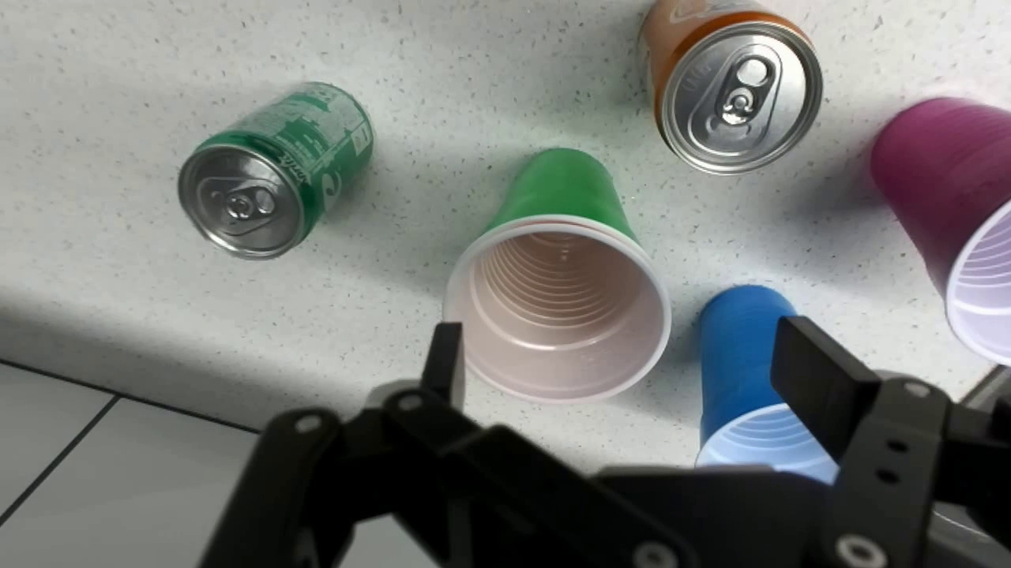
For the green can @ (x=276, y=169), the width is 0.059 meters.
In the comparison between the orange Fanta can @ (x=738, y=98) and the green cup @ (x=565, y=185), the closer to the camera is the orange Fanta can.
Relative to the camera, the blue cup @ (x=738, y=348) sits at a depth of 0.320 meters.
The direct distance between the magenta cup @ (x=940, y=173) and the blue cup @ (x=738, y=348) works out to 0.125 meters.
